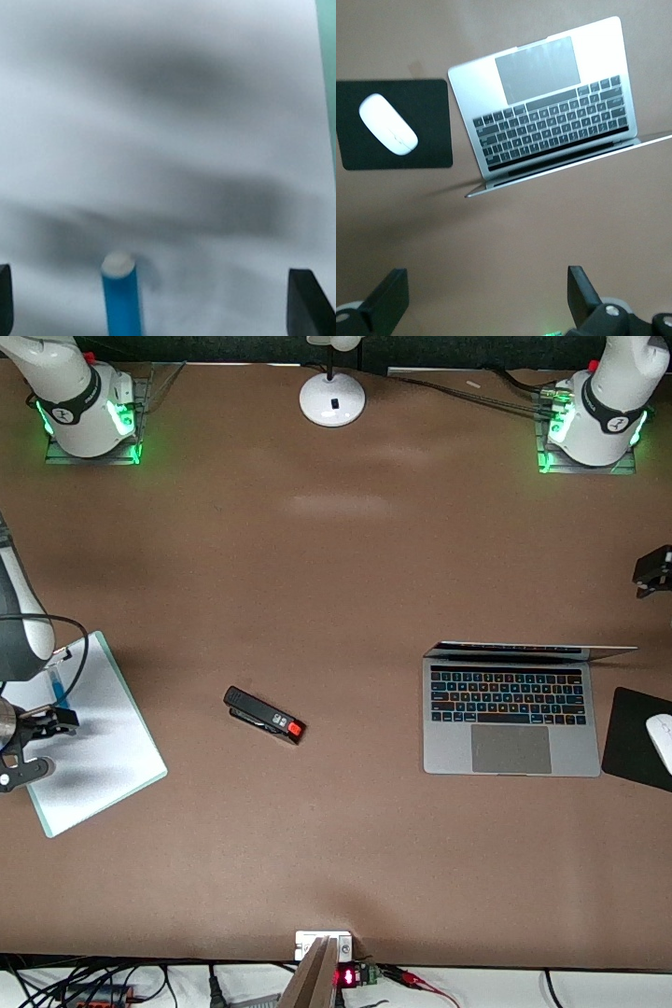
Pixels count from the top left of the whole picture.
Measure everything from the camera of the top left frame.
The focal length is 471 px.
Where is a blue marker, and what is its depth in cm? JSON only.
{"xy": [121, 324], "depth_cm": 20.8}
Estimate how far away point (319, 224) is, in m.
0.21
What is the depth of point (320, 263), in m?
0.22
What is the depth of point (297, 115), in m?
0.20
